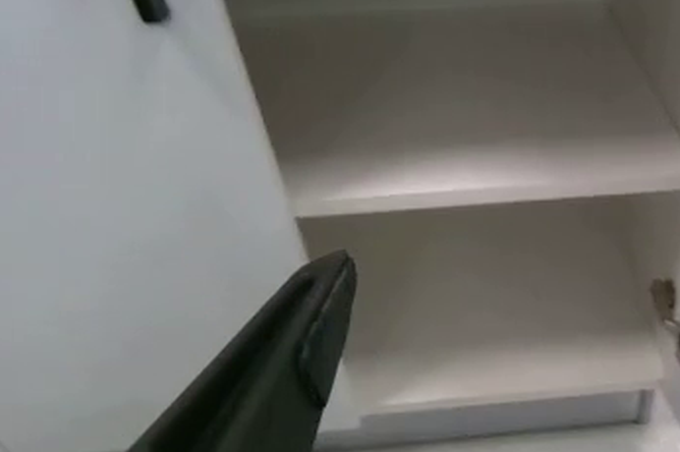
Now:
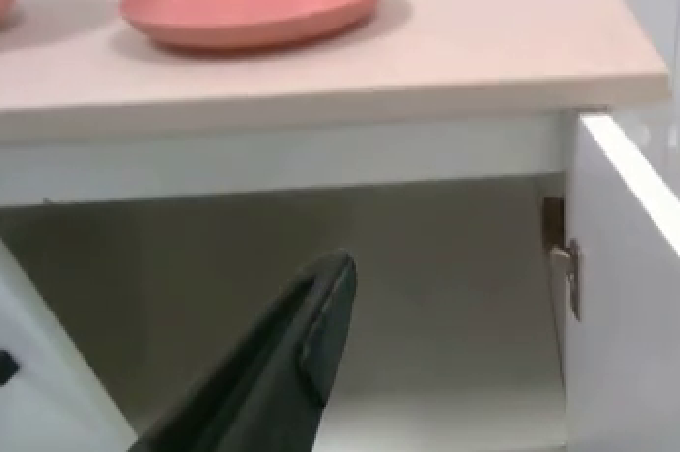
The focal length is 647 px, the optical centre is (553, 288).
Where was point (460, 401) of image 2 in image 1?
[578, 144]
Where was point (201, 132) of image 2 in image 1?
out of view
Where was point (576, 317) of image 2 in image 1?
out of view
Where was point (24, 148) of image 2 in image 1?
out of view
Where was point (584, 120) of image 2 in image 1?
out of view
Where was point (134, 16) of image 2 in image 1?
out of view
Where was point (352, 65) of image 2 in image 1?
out of view
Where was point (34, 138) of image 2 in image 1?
out of view
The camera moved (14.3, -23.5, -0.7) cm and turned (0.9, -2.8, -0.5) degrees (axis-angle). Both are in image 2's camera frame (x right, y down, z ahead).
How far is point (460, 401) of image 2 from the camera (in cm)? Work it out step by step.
Match in image 1: (578, 144)
Lens distortion: small
Without the rotation = (578, 144) rotated by (-0.9, 2.8, 0.5) degrees = (611, 155)
Disparity in y = 155 − 401 = -246 px
Pixels from centre = 155 − 288 = -133 px
Depth = (focal length × move down − pixels from centre × move ahead) ÷ disparity = (647 × (-23.5) − (-133) × (-0.7)) ÷ (-246) = (-15204.5 − 93.1) ÷ (-246) = -15297.6 ÷ (-246) = 62.2 cm
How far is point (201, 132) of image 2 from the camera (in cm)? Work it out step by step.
Match in image 1: out of view, so can't triangulate
Depth ≈ 34.0 cm
